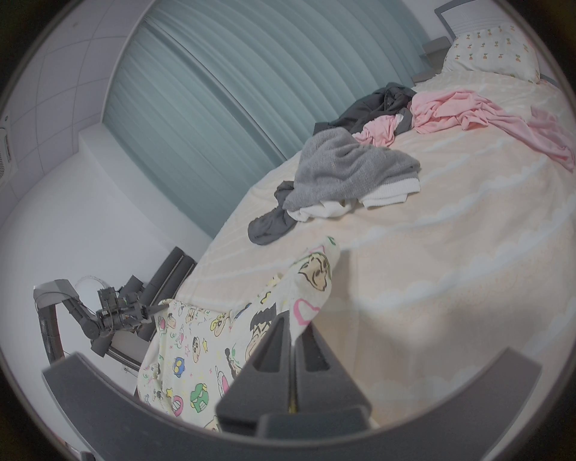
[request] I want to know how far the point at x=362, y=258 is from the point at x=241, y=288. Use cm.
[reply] Straight line: 22.8 cm.
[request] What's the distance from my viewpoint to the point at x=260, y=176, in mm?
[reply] The point at x=260, y=176 sits about 1489 mm away.
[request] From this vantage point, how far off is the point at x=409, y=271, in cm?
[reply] The depth is 11.4 cm.
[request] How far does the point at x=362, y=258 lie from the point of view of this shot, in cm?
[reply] That's 16.1 cm.
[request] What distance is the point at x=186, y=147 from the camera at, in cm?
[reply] It's 136.4 cm away.
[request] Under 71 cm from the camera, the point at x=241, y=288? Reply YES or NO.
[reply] YES
